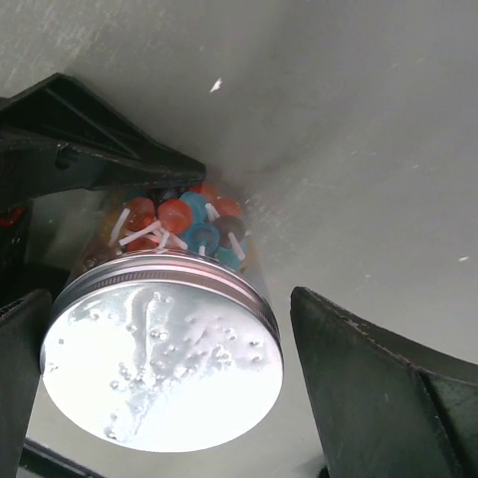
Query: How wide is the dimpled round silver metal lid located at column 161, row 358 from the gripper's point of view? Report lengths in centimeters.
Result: About 7.8 centimeters.
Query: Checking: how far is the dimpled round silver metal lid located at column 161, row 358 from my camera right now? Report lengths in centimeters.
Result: About 12.8 centimeters.
